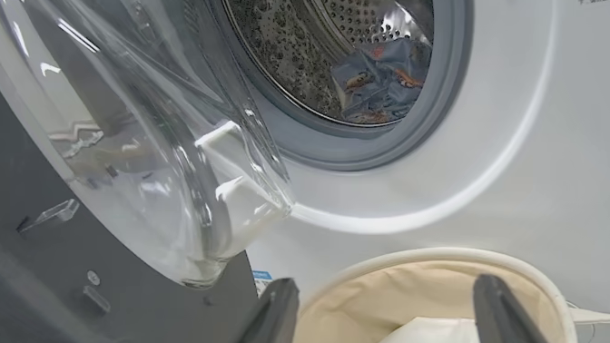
Prompt: Which is nearest the camera out of pixel (303,113) and pixel (554,229)?
Response: Pixel (554,229)

Prompt: Range to pixel (532,63)?
Response: About 13.7 in

Prompt: Which is closer to the camera if you compare pixel (513,3) and pixel (487,154)?
Response: Pixel (513,3)

